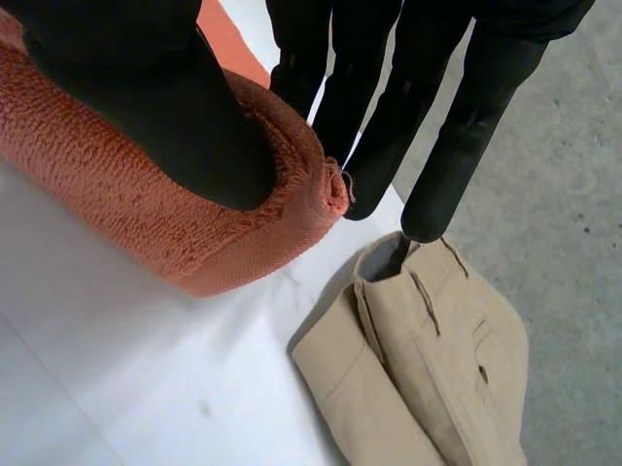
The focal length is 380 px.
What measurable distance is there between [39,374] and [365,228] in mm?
344

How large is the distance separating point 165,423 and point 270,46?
42.1cm

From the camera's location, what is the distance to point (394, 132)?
12.6 cm

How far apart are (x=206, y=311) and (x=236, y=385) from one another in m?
0.04

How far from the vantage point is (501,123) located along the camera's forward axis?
537mm

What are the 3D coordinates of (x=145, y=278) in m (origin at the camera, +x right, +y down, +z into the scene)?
(-0.077, 0.023, 0.182)

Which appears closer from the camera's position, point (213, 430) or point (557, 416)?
point (213, 430)

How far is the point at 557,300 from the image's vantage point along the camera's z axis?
59.9 cm

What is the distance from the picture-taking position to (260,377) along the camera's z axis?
0.21 m

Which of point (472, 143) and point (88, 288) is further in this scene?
point (88, 288)

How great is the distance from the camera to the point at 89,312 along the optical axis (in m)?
0.15

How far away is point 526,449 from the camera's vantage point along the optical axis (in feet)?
2.35

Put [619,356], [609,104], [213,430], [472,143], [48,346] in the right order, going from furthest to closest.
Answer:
[619,356], [609,104], [213,430], [48,346], [472,143]

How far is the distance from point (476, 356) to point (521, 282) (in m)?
0.35

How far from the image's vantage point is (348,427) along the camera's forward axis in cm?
21.1

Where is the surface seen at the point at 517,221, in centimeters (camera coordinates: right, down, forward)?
(31.8, -1.2, 57.7)

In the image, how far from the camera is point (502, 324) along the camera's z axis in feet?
1.23

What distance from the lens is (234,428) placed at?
184 millimetres

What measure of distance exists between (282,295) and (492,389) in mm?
203

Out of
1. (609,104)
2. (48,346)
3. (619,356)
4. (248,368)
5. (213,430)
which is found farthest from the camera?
(619,356)

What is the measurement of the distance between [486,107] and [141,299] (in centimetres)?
15.9

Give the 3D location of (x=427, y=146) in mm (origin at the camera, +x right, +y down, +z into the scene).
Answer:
(182, -128, 583)

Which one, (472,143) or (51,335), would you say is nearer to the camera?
(472,143)
